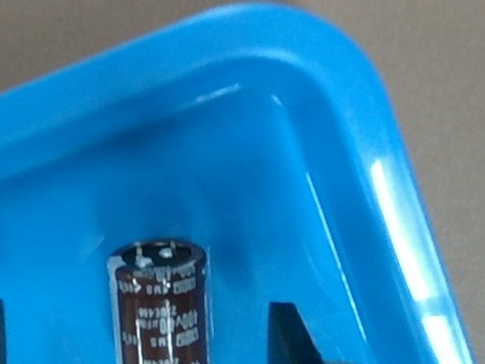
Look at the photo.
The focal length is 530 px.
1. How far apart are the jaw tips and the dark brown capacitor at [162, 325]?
0.7 inches
